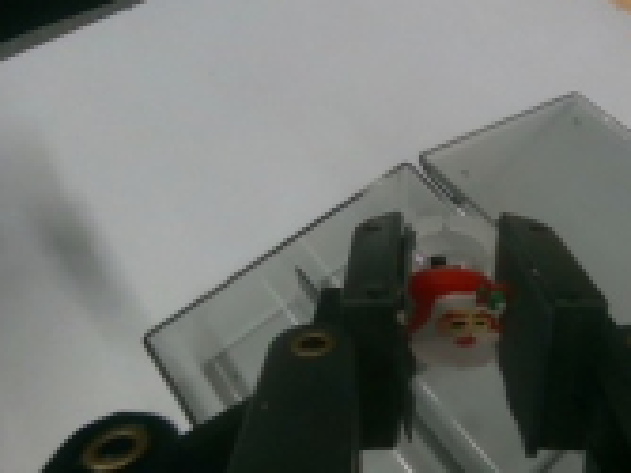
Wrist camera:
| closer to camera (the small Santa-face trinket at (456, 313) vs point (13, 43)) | The small Santa-face trinket at (456, 313). |
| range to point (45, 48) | 0.36 m. |
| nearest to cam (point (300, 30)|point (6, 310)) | Point (6, 310). |
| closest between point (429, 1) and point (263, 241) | Point (263, 241). |
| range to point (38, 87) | 0.34 m. |
